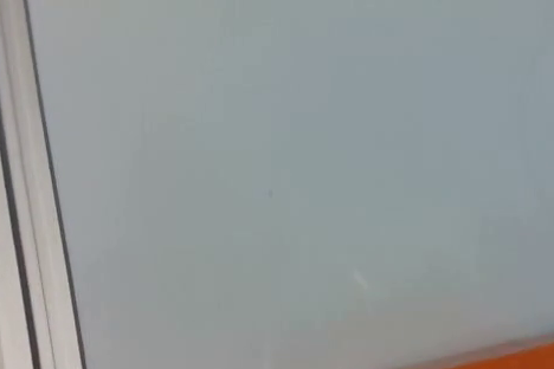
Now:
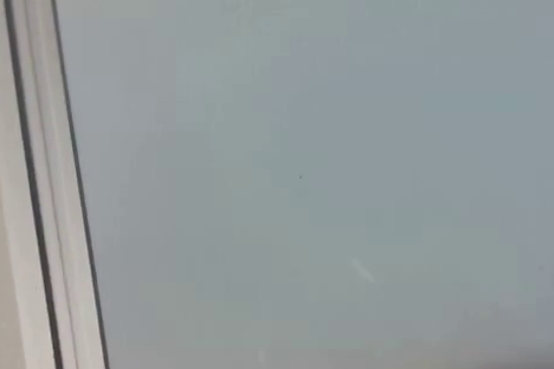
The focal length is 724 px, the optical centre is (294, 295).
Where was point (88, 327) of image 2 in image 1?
[66, 335]
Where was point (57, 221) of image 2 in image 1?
[35, 233]
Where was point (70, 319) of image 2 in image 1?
[48, 328]
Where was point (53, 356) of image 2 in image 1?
[33, 364]
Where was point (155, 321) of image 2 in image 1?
[131, 328]
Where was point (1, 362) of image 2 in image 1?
out of view
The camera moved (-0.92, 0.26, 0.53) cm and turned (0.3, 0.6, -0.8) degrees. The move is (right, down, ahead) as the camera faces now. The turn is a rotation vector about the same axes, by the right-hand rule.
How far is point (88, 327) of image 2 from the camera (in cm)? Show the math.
Match in image 1: (66, 335)
Lens distortion: small
Without the rotation = (66, 335) rotated by (-0.3, -0.6, 0.8) degrees = (57, 336)
Parallax in x = 57 - 88 = -31 px
Pixels from centre = 57 - 294 = -237 px
Depth = (focal length * move right - pixels from centre * move ahead) / parallax = (724 * (-0.92) - (-237) * 0.53) / (-31) = (-666.08 - (-125.61)) / (-31) = -540.47 / (-31) = 17.4 cm
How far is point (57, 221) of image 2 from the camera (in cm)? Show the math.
Match in image 1: (35, 233)
Lens distortion: small
Without the rotation = (35, 233) rotated by (-0.3, -0.6, 0.8) degrees = (27, 233)
Parallax in x = 27 - 57 = -30 px
Pixels from centre = 27 - 294 = -267 px
Depth = (focal length * move right - pixels from centre * move ahead) / parallax = (724 * (-0.92) - (-267) * 0.53) / (-30) = (-666.08 - (-141.51)) / (-30) = -524.57 / (-30) = 17.5 cm
